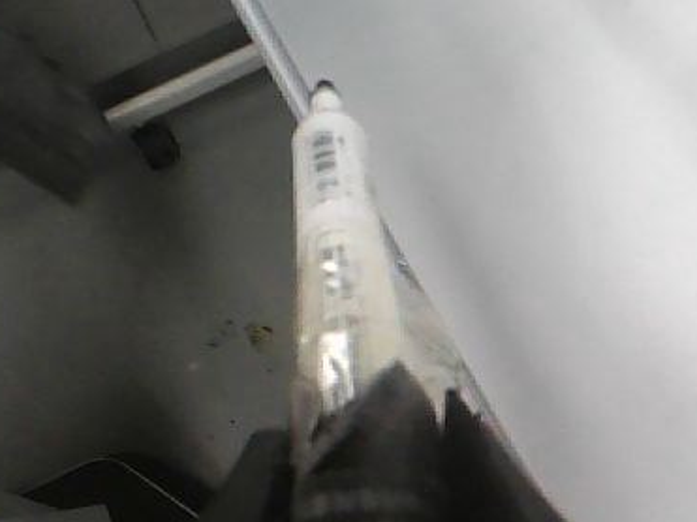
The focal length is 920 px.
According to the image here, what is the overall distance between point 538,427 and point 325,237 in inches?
8.71

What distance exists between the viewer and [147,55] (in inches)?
45.37

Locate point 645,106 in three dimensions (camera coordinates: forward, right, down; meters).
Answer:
(0.280, 0.090, -0.047)

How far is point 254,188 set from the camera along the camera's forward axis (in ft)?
3.932

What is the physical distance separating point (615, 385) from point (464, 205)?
0.089m

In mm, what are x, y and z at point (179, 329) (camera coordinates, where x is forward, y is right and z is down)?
(1136, -207, 84)

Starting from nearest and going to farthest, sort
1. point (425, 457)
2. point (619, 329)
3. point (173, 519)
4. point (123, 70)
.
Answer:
1. point (425, 457)
2. point (619, 329)
3. point (173, 519)
4. point (123, 70)

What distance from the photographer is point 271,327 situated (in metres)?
1.120

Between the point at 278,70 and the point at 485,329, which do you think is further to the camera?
the point at 278,70

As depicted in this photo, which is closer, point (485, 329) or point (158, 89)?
point (485, 329)

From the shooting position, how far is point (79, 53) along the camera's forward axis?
1.102 m

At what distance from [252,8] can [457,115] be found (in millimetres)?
153

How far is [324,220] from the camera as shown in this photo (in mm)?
145

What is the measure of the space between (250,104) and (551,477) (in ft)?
3.205

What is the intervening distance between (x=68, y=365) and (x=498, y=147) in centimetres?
90.6

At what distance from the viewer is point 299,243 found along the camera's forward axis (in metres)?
0.147

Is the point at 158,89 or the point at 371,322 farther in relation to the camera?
the point at 158,89

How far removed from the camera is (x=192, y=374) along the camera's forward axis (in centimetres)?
111.1

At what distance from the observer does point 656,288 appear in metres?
0.288

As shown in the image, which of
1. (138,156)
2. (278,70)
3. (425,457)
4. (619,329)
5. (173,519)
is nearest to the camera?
(425,457)

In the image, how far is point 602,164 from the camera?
29.7 centimetres

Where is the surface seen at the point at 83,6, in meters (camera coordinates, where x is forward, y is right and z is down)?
(1.037, -0.296, -0.285)

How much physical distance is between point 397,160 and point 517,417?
0.374 feet
